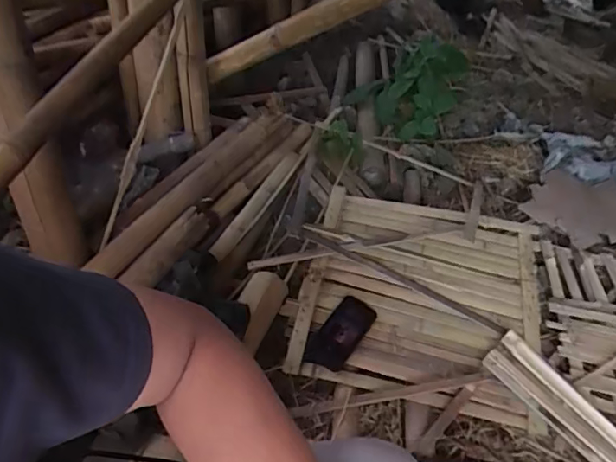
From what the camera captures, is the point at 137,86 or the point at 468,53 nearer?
the point at 137,86

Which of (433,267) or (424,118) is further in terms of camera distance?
(424,118)

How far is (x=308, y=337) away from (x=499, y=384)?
380mm

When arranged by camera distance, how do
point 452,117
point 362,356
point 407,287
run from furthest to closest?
point 452,117, point 407,287, point 362,356

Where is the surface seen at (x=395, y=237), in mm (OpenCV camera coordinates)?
(200, 15, 1165)

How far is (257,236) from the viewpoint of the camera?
118.9 cm

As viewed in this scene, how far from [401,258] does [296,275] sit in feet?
0.830

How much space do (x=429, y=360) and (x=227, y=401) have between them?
744mm

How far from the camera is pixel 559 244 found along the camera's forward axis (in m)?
1.416

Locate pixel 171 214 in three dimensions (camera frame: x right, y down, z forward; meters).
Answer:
(-0.310, -0.036, 1.166)

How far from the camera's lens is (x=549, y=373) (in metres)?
1.002

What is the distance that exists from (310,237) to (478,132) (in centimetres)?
104.2

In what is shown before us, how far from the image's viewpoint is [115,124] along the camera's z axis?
132.7cm

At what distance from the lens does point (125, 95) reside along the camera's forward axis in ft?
4.478

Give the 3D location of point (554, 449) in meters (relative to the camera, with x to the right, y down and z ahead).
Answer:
(0.463, 0.411, 0.962)

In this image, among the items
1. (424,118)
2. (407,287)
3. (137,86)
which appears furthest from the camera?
(424,118)

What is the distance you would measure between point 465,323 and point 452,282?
103mm

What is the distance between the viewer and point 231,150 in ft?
4.461

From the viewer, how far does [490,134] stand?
1.829 m

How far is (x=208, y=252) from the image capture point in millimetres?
1081

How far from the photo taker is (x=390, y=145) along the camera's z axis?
158.0 cm

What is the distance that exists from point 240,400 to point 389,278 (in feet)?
2.697

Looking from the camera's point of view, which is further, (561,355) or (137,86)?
(137,86)
